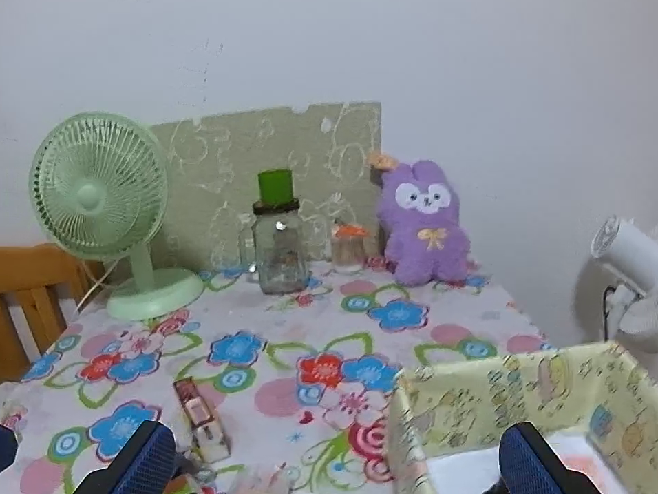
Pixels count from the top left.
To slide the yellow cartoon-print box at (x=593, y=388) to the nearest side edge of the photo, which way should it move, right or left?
right

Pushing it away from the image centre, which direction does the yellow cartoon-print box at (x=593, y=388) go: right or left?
right

